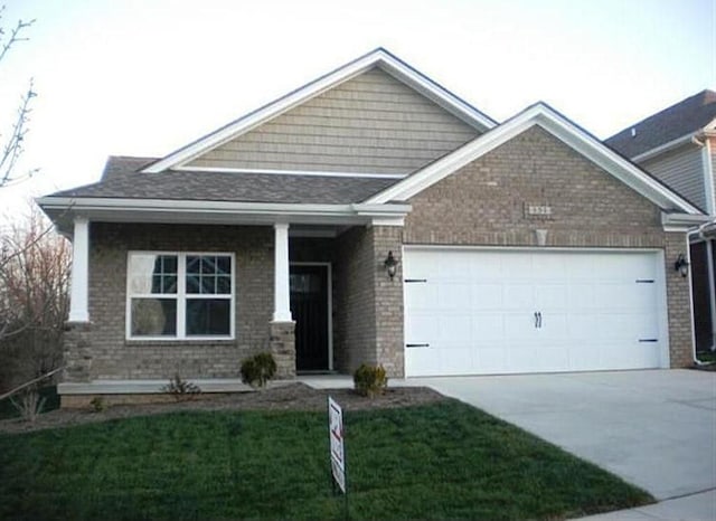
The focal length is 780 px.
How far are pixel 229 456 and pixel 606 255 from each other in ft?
31.8

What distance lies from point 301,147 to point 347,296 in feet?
11.9

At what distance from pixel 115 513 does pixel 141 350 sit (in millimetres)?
8307

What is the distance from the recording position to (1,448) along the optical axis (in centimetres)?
937

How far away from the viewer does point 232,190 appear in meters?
14.8

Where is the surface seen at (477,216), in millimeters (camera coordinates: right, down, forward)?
(2271, -842, 14820)

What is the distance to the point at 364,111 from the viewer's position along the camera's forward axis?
58.3 feet

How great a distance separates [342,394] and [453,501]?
5.01m

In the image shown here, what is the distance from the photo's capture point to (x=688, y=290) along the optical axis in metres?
15.6

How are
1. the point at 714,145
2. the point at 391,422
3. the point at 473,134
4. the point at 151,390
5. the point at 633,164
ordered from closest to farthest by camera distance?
the point at 391,422
the point at 151,390
the point at 633,164
the point at 473,134
the point at 714,145

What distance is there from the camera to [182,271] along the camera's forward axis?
15453 mm

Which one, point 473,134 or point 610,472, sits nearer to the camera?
point 610,472

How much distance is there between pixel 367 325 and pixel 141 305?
448cm

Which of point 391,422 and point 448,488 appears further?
point 391,422

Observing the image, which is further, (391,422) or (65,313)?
(65,313)

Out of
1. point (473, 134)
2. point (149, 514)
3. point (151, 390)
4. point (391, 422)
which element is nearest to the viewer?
point (149, 514)

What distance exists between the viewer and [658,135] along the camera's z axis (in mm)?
24875

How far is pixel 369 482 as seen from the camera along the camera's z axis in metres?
7.62

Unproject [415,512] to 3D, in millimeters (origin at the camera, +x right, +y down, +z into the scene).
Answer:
(504, 2208, 6805)

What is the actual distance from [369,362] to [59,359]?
1053 centimetres

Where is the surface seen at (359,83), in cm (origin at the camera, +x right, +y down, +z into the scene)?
(4, -410, 1798)

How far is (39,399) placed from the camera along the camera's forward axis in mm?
15117

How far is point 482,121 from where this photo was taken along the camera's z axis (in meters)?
17.9
